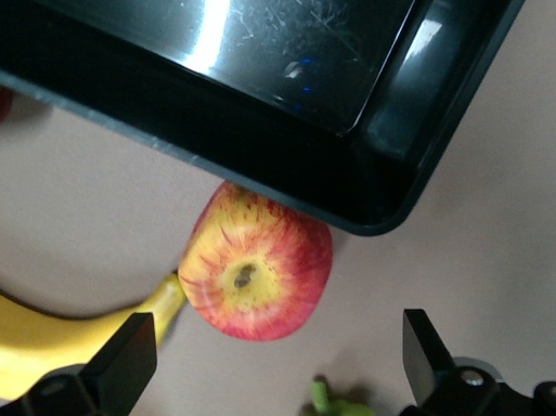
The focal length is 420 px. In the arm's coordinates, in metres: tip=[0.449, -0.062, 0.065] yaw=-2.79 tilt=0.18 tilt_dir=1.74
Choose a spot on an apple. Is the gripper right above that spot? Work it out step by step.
Apple: pixel (255, 264)
Going straight down, the gripper lands at: (284, 303)
Gap right in the image ≈ -0.012 m
Gap up in the image ≈ 0.016 m
Image right, in the arm's axes = (cos(yaw), sin(yaw)) = (cos(-2.79), sin(-2.79)) = (-0.939, -0.344)
Image up, in the arm's axes = (-sin(yaw), cos(yaw)) = (0.344, -0.939)
Move = gap right × image right + gap up × image up = -0.012 × (-0.939, -0.344) + 0.016 × (0.344, -0.939) = (0.017, -0.011) m
Goal = tip + move = (0.449, -0.062) + (0.017, -0.011) = (0.466, -0.073) m
Distance to move = √(0.017² + (-0.011)²) = 0.02025 m
Lined up (within 0.02 m)? 0.02025 ≥ 0.02, so no
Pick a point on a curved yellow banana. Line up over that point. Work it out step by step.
Curved yellow banana: pixel (12, 343)
Going straight down, the gripper lands at: (284, 303)
Gap right in the image ≈ -0.151 m
Gap up in the image ≈ -0.048 m
Image right, in the arm's axes = (cos(yaw), sin(yaw)) = (cos(-2.79), sin(-2.79)) = (-0.939, -0.344)
Image up, in the arm's axes = (-sin(yaw), cos(yaw)) = (0.344, -0.939)
Move = gap right × image right + gap up × image up = -0.151 × (-0.939, -0.344) + (-0.048) × (0.344, -0.939) = (0.125, 0.097) m
Goal = tip + move = (0.449, -0.062) + (0.125, 0.097) = (0.574, 0.035) m
Distance to move = √(0.125² + 0.097²) = 0.158 m
Already lined up (within 0.02 m)? 0.158 ≥ 0.02, so no
